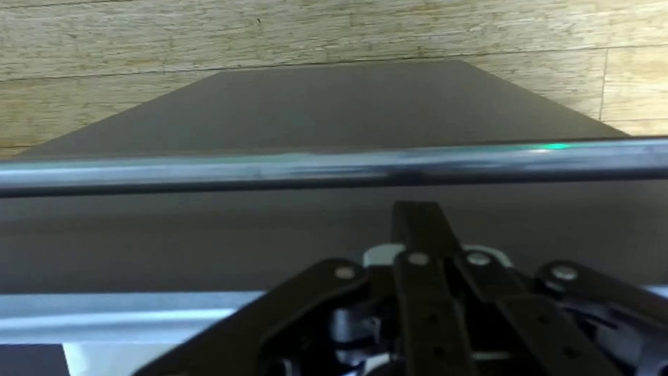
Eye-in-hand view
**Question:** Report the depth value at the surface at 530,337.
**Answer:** 9.3 cm

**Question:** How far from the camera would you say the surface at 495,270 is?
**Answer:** 12.3 cm

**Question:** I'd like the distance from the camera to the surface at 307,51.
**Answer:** 99.7 cm

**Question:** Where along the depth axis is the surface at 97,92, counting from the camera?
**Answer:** 105.3 cm

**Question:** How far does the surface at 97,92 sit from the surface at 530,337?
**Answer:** 111.3 cm

